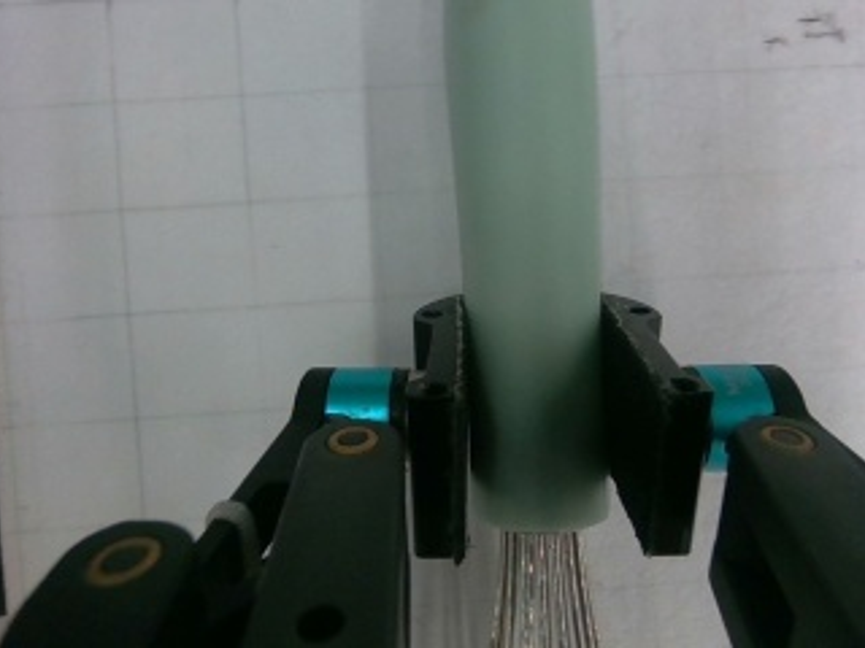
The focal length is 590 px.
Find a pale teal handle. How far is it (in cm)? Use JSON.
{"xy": [520, 41], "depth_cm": 7.9}
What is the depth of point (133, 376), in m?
0.11
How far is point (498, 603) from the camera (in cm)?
9.7
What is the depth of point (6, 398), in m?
0.11
